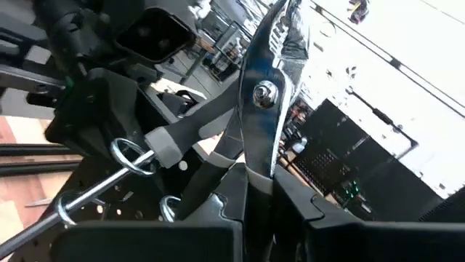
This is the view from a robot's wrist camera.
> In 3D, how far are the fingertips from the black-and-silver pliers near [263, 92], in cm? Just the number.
3.9
